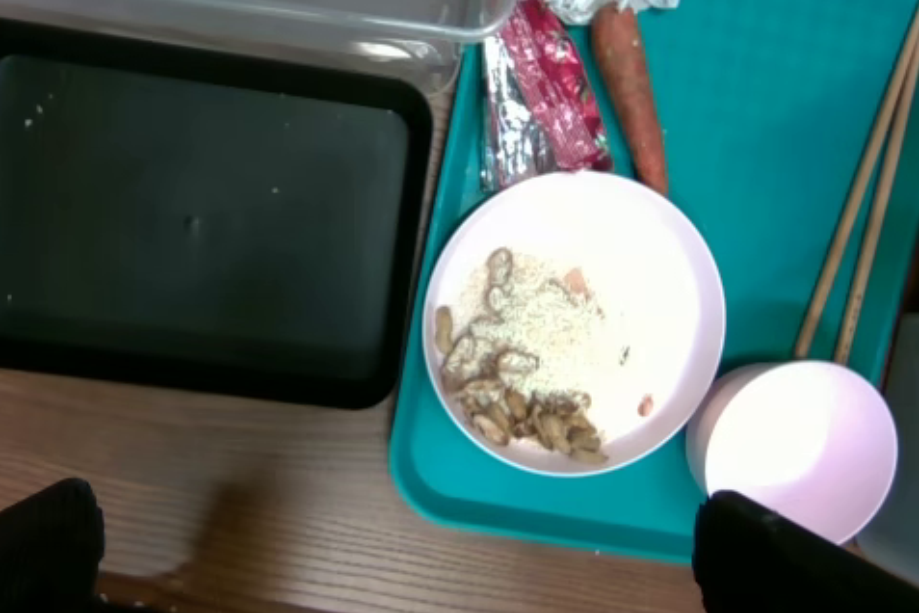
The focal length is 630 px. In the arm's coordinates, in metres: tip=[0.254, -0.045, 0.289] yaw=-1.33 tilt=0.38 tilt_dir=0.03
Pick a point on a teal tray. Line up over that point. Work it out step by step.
Teal tray: at (773, 53)
Spot straight below the gripper: (360, 310)
Offset right in the image ≈ 0.258 m
Offset up in the image ≈ 0.162 m
Image right, in the arm's axes = (cos(yaw), sin(yaw)) = (cos(-1.33), sin(-1.33)) = (0.238, -0.971)
Image up, in the arm's axes = (-sin(yaw), cos(yaw)) = (0.971, 0.238)
Move = offset right · image right + offset up · image up = 0.258 · (0.238, -0.971) + 0.162 · (0.971, 0.238) = (0.219, -0.212) m
New position = tip + move = (0.254, -0.045) + (0.219, -0.212) = (0.473, -0.257) m
Distance to move = √(0.219² + (-0.212)²) = 0.305 m
Lined up to begin with (within 0.02 m)? 0.305 ≥ 0.02, so no
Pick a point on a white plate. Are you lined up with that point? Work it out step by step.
White plate: at (588, 218)
Spot straight below the gripper: (360, 310)
Offset right in the image ≈ 0.138 m
Offset up in the image ≈ 0.057 m
Image right, in the arm's axes = (cos(yaw), sin(yaw)) = (cos(-1.33), sin(-1.33)) = (0.238, -0.971)
Image up, in the arm's axes = (-sin(yaw), cos(yaw)) = (0.971, 0.238)
Move = offset right · image right + offset up · image up = 0.138 · (0.238, -0.971) + 0.057 · (0.971, 0.238) = (0.088, -0.120) m
New position = tip + move = (0.254, -0.045) + (0.088, -0.120) = (0.342, -0.165) m
Distance to move = √(0.088² + (-0.120)²) = 0.149 m
Lined up (within 0.02 m)? 0.149 ≥ 0.02, so no
